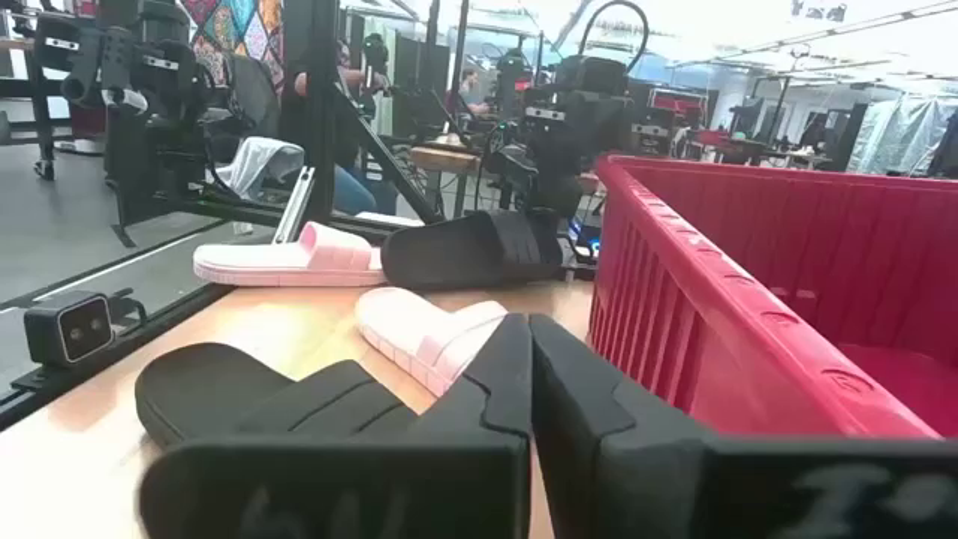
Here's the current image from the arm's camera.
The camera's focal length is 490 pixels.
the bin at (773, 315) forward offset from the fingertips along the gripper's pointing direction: 28 millimetres
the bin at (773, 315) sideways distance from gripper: 73 millimetres right
